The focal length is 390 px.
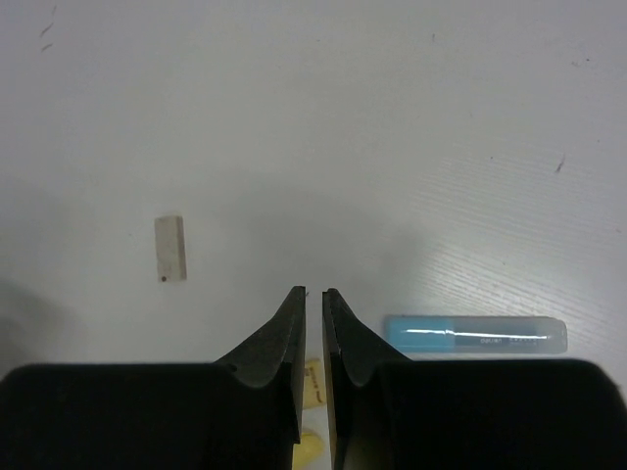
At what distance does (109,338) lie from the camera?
333 millimetres

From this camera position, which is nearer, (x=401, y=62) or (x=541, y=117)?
(x=541, y=117)

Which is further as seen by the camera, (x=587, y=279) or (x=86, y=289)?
(x=86, y=289)

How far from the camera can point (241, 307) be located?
309mm

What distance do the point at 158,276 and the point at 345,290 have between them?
0.527ft

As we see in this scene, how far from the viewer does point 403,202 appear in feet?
0.943

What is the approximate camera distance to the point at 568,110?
268 millimetres

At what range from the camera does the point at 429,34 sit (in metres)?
0.292

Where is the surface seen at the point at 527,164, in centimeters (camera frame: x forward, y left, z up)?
(27.1, -14.7, 5.3)

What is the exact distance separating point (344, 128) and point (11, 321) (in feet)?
1.160

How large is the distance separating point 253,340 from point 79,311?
0.319 meters

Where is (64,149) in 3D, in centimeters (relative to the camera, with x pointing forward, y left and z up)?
(35.7, 24.0, 8.5)

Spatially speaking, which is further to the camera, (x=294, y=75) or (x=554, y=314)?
(x=294, y=75)

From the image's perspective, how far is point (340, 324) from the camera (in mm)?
108

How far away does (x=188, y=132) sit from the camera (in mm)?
330

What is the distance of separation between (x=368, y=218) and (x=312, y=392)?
0.135 meters

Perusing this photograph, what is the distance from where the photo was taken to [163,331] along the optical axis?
32.3 cm

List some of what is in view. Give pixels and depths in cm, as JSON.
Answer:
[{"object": "blue marker", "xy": [475, 334], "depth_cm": 26.1}]
